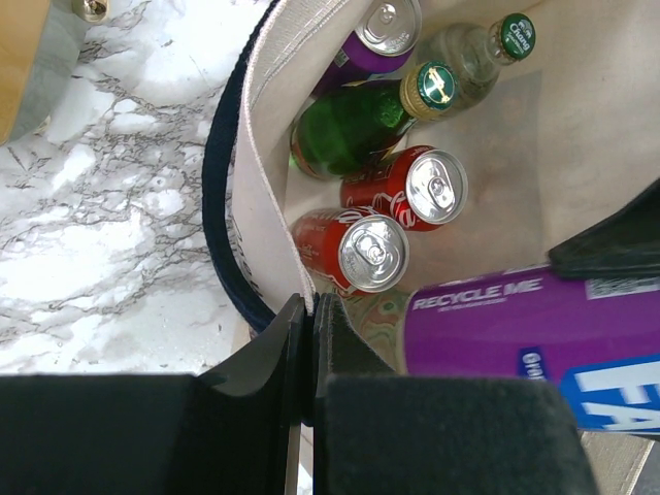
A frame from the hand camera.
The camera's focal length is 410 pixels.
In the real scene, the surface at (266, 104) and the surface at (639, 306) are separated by 5 inches, point to point.
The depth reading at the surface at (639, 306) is 5 inches.
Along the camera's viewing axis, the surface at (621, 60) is 9 inches out.
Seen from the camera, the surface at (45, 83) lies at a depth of 10 inches.
